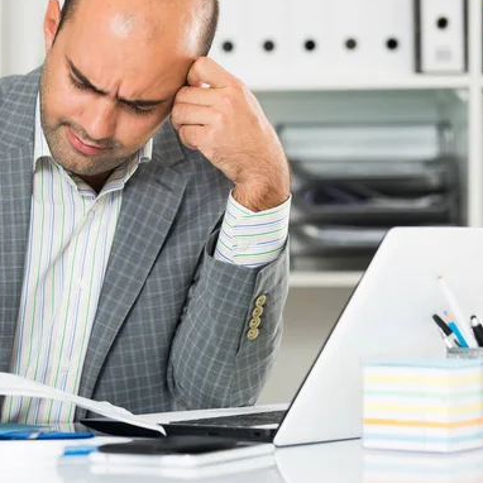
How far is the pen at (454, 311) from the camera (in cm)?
204.3
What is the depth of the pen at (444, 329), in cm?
204.1
